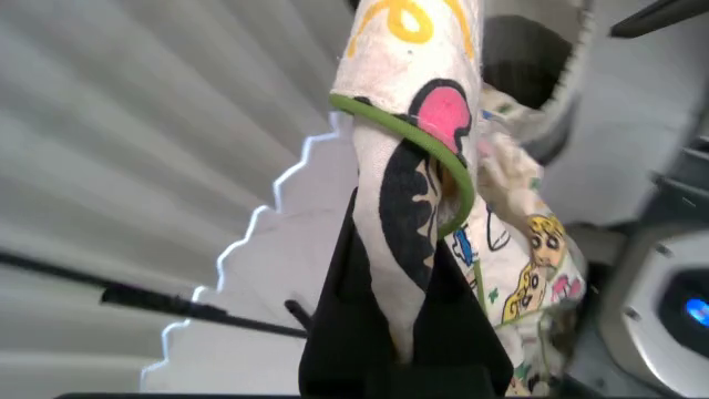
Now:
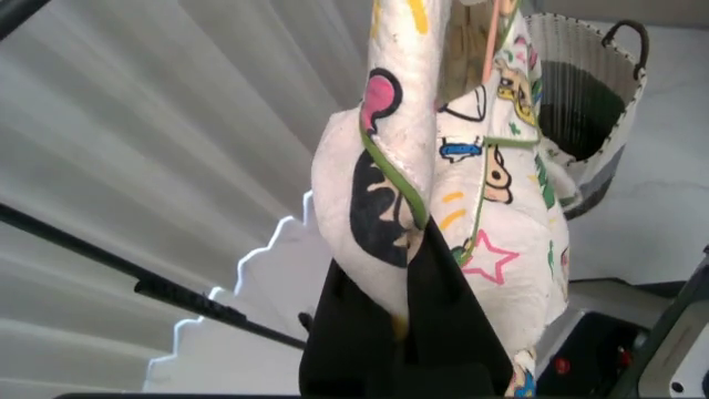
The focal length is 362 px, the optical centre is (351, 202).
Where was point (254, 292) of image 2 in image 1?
[237, 287]
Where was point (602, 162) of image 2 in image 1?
[558, 111]
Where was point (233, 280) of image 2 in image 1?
[214, 278]
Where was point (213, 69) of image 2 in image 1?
[156, 63]
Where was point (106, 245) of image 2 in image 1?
[74, 261]
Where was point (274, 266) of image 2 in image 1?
[254, 258]
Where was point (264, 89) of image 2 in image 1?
[215, 78]
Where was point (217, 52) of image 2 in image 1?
[158, 44]
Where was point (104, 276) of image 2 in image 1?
[77, 293]
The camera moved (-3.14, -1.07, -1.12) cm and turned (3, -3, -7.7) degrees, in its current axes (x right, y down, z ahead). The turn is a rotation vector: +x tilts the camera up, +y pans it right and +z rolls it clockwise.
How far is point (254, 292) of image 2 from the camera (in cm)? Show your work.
In image 1: (237, 287)
Lens distortion: small
Without the rotation = (237, 287) rotated by (-3, 3, 7.7) degrees = (245, 291)
Shift in x = 245 - 254 = -9 px, too small to triangulate
Estimated depth ≈ 149.8 cm
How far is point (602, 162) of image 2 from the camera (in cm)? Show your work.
In image 1: (558, 111)
Lens distortion: small
Without the rotation = (558, 111) rotated by (-3, 3, 7.7) degrees = (591, 159)
Shift in x = 591 - 602 = -11 px
Pixels from centre = 591 - 351 = 240 px
Depth = (focal length × move right - pixels from centre × move ahead) / shift = (362 × (-3.14) - 240 × (-1.12)) / (-11) = (-1136.68 - (-268.8)) / (-11) = -867.88 / (-11) = 78.9 cm
